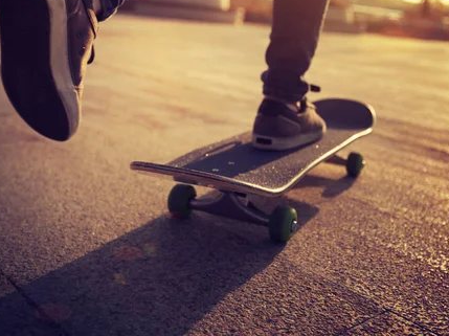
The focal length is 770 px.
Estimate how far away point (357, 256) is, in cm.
154.3
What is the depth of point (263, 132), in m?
1.803
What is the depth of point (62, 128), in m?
1.508
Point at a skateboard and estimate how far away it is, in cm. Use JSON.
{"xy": [262, 170], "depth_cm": 166.8}
